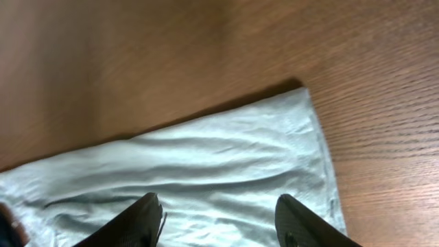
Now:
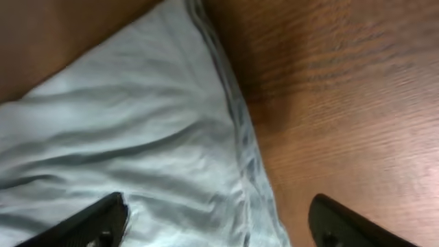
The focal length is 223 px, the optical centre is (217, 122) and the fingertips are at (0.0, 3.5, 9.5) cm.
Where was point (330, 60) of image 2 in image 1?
[400, 141]
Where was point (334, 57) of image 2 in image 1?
[403, 140]
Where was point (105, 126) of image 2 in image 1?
[206, 166]
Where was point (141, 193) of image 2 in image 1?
[238, 218]
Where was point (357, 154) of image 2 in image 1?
[415, 202]
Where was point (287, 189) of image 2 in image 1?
[356, 222]
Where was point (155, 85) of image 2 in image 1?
[259, 143]
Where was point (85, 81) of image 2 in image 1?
[196, 134]
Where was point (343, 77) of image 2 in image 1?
[408, 153]
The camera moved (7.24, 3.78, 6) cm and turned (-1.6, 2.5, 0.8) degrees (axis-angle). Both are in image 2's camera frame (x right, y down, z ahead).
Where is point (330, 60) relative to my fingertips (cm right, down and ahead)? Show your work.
Match in image 1: (400, 141)
Lens distortion: small
Corrected for the turn = (400, 141) rotated by (1.6, -2.5, -0.8) degrees = (384, 132)
Disparity in y = 132 - 60 = 72 px
Pixels from centre = 132 - 122 = 10 px
Depth = (focal length * move down - pixels from centre * move ahead) / disparity = (223 * 3.78 - 10 * 6) / 72 = (842.94 - 60) / 72 = 782.94 / 72 = 10.9 cm
Right of the camera = (x - centre x) * depth / focal length = (330 - 217) * 10.9 / 223 = 5.5 cm
Down from the camera = (y - centre y) * depth / focal length = (60 - 122) * 10.9 / 223 = -3.0 cm
Offset = (right, down, depth) - fingertips = (5.5, -3.0, 10.9) - (0.0, 3.5, 9.5) = (5.5, -6.5, 1.4) cm
Between the fingers? no
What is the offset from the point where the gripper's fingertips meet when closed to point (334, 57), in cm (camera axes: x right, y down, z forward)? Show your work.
Match in image 1: (403, 140)
Lens distortion: small
Corrected for the turn = (403, 140) rotated by (1.6, -2.5, -0.8) degrees = (387, 131)
Disparity in y = 131 - 57 = 74 px
Pixels from centre = 131 - 122 = 9 px
Depth = (focal length * move down - pixels from centre * move ahead) / disparity = (223 * 3.78 - 9 * 6) / 74 = (842.94 - 54) / 74 = 788.94 / 74 = 10.7 cm
Right of the camera = (x - centre x) * depth / focal length = (334 - 217) * 10.7 / 223 = 5.6 cm
Down from the camera = (y - centre y) * depth / focal length = (57 - 122) * 10.7 / 223 = -3.1 cm
Offset = (right, down, depth) - fingertips = (5.6, -3.1, 10.7) - (0.0, 3.5, 9.5) = (5.6, -6.6, 1.2) cm
Between the fingers? no
